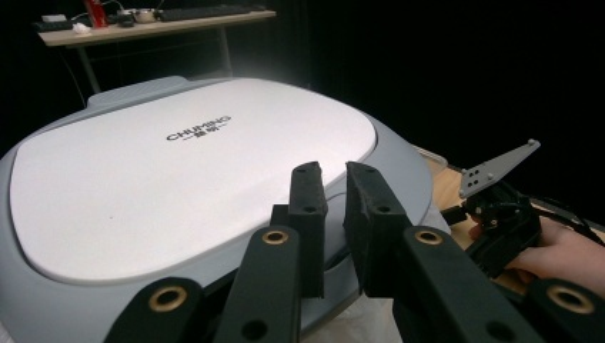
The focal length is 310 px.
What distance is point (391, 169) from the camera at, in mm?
140

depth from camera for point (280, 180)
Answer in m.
0.125

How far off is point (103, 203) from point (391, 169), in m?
0.122

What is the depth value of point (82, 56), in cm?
143.4

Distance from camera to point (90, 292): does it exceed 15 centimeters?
No

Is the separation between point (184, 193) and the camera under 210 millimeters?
Yes

